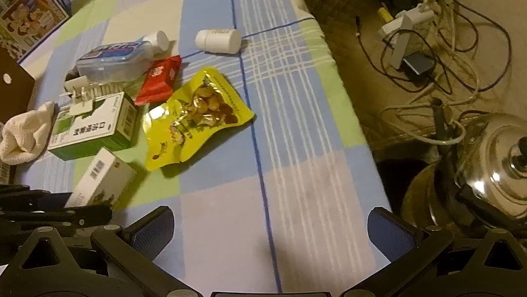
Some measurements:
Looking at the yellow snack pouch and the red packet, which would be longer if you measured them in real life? yellow snack pouch
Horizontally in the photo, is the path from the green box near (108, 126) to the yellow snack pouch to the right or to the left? right
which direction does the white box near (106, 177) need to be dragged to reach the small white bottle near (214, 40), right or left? right
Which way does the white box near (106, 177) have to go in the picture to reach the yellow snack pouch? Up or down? up
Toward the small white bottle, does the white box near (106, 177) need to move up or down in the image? up
